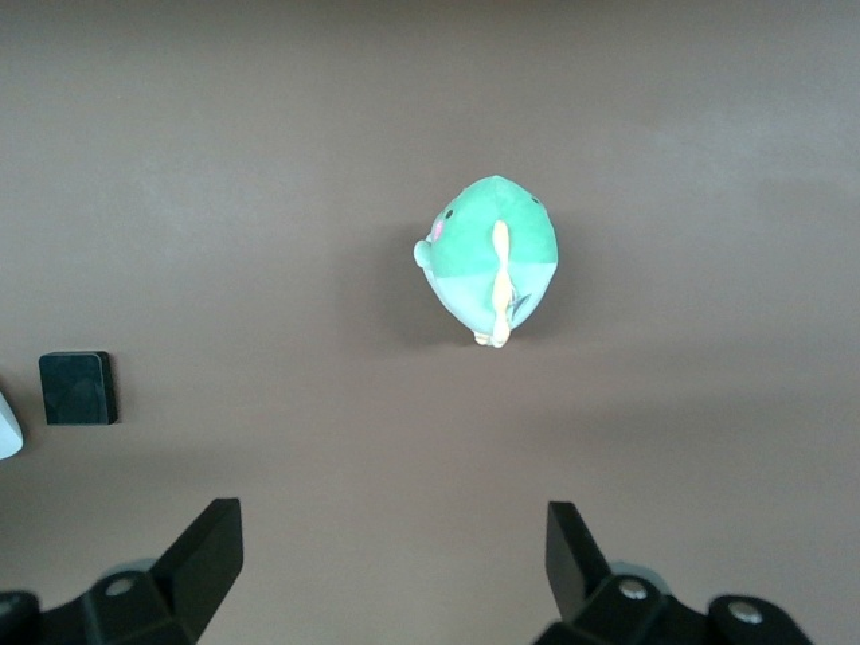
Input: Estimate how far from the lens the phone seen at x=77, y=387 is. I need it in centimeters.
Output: 58.2 centimeters.
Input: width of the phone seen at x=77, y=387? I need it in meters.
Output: 0.079 meters.
